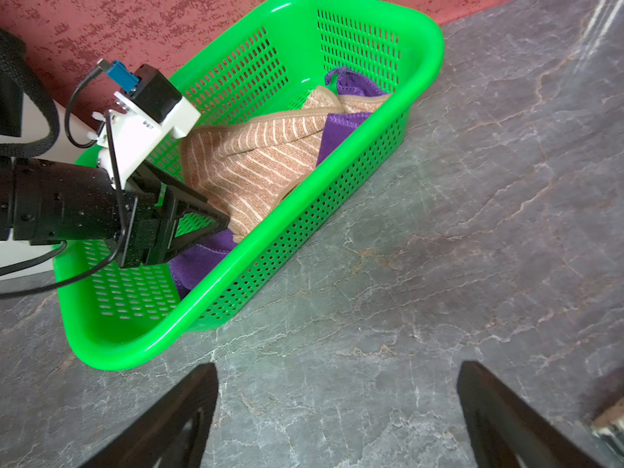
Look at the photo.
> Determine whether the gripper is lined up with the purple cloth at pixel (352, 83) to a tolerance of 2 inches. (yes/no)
No
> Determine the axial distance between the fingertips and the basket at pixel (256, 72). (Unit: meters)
0.349
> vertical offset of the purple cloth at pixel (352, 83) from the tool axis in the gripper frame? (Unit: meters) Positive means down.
-0.095
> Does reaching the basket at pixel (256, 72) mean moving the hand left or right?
left
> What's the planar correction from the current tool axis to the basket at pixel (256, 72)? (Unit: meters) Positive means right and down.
[-0.109, -0.108]
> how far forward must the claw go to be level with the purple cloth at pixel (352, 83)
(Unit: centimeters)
30.9
